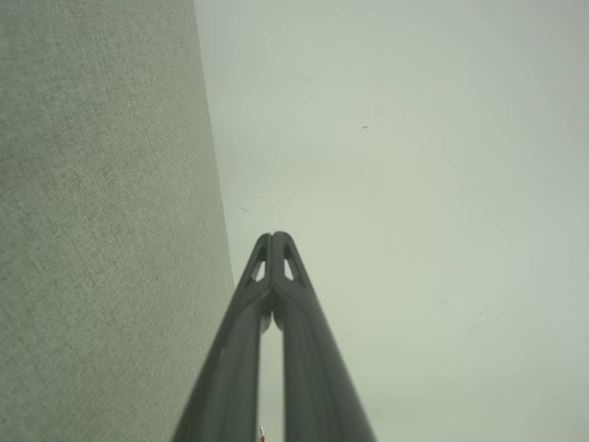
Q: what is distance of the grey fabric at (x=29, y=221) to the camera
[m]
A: 0.131 metres
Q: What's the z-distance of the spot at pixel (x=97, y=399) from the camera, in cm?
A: 17.6 centimetres
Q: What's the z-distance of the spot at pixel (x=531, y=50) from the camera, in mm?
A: 481 millimetres
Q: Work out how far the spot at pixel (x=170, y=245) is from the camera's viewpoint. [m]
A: 0.301 metres
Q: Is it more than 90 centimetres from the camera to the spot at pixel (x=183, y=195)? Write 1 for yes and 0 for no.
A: 0
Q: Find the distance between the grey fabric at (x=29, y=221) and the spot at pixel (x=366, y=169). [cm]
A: 50.8 centimetres
